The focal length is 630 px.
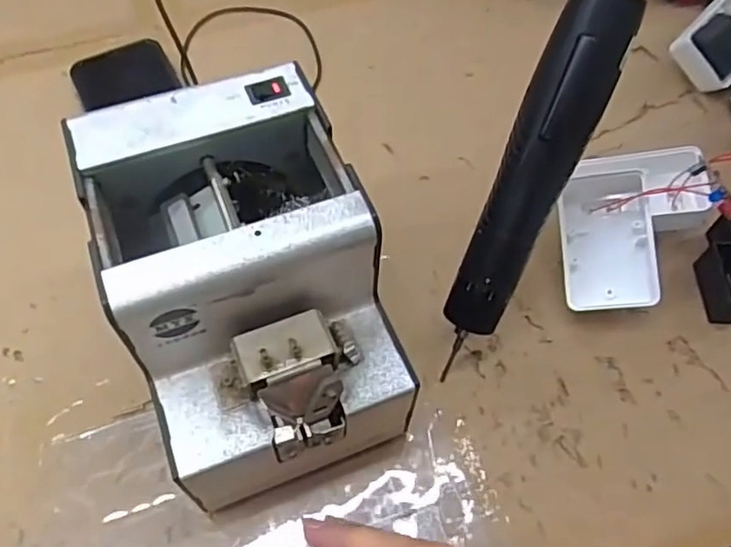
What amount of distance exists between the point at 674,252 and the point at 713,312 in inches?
2.18

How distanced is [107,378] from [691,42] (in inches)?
20.14

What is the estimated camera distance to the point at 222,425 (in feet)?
0.98

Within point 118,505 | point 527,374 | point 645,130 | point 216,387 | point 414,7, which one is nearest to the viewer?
point 216,387

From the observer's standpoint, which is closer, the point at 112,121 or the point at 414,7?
the point at 112,121

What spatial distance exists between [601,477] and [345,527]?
0.16m

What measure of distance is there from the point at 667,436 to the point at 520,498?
0.10 meters

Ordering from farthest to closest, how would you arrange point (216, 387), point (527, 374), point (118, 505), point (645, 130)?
1. point (645, 130)
2. point (527, 374)
3. point (118, 505)
4. point (216, 387)

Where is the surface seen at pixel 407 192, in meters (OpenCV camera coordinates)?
(0.032, -0.062, 0.481)

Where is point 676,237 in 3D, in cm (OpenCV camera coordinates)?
(23.2, -2.7, 47.3)

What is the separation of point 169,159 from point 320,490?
0.20 m

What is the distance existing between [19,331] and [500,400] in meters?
0.31

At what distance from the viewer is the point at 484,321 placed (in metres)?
0.37

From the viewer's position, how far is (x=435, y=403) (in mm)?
393

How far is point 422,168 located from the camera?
49.3 centimetres

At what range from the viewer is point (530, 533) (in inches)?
13.98

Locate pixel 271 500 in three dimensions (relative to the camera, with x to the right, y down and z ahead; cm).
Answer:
(-5.4, 13.0, 35.8)

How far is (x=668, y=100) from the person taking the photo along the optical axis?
0.54 meters

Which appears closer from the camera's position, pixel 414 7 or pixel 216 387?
pixel 216 387

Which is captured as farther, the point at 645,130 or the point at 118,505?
the point at 645,130

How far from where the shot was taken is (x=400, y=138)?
50.9 cm

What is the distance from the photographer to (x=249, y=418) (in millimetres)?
303

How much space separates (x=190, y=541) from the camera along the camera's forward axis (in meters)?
0.34
